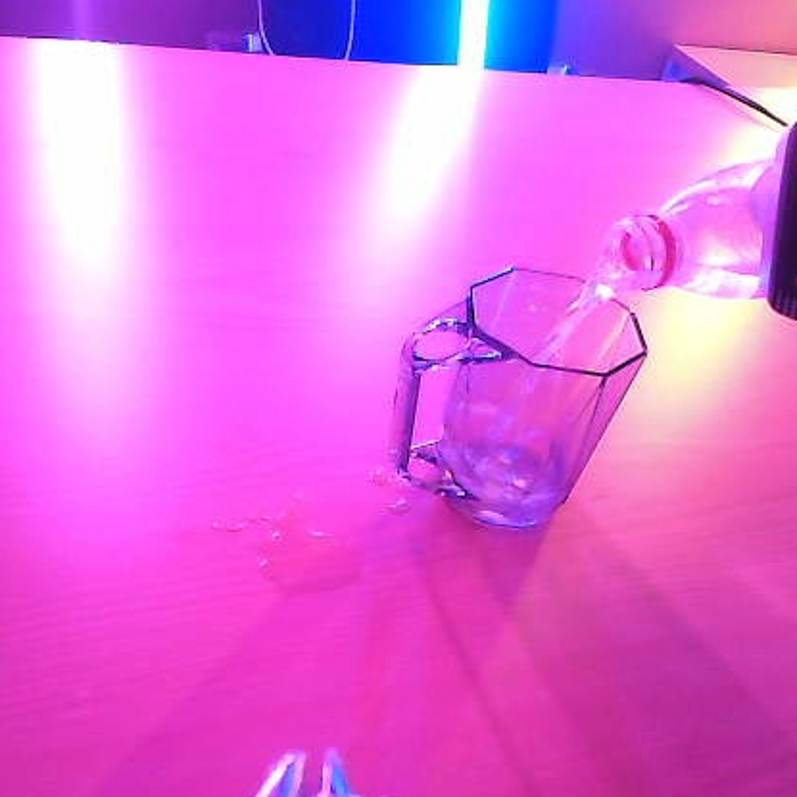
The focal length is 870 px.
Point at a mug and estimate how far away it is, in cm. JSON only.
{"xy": [515, 381], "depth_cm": 35.6}
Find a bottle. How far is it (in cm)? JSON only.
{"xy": [701, 242], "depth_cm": 36.9}
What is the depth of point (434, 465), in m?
0.421
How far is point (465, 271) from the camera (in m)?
0.604
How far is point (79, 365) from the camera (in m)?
0.457
